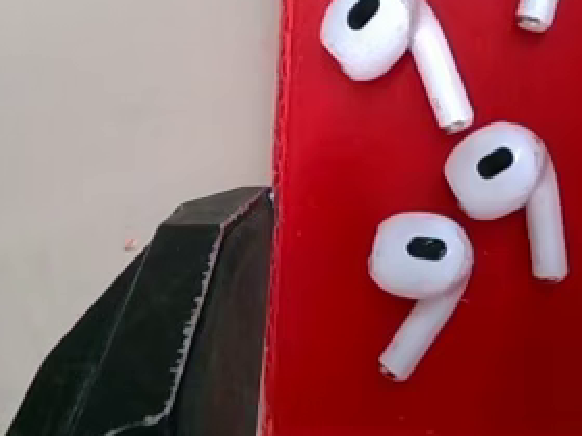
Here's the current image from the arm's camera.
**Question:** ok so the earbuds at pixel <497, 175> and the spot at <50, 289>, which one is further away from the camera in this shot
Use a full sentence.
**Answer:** Comparing the spot at <50, 289> and the earbuds at pixel <497, 175>, the more distant object is the spot at <50, 289>.

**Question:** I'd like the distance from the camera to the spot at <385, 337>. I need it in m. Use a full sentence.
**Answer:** As far as I can tell, the spot at <385, 337> is 0.152 m from the camera.

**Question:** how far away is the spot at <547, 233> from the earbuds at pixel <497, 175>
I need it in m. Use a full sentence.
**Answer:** As the crow flies, the earbuds at pixel <497, 175> to the spot at <547, 233> is 0.016 m.

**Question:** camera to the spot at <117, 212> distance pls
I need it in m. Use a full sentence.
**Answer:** Relative to the camera, the spot at <117, 212> sits at a depth of 0.153 m.

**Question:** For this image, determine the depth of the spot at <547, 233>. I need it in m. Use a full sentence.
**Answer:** The distance between the lens and the spot at <547, 233> is 0.142 m.

